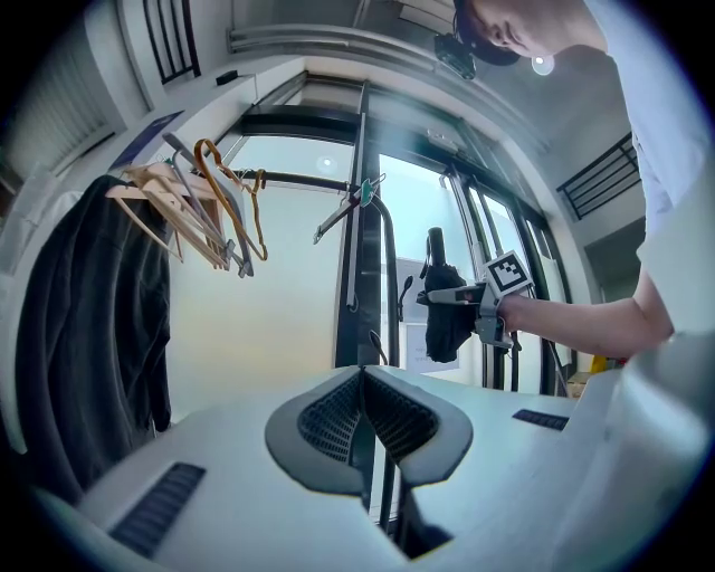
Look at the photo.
how far away is the umbrella at (446, 306) from the spot at pixel (312, 299)
(Unit: m) Answer in JSON. Answer: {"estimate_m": 0.479}
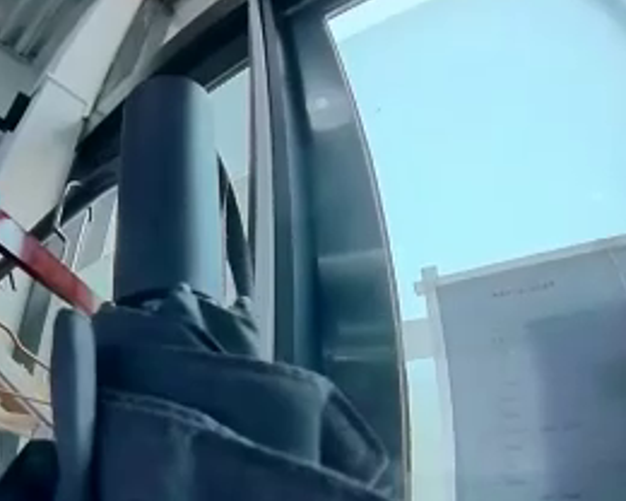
how far away is the spot at pixel (374, 68) from the spot at pixel (309, 34)
(Unit: m) Answer in JSON. Answer: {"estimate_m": 0.262}
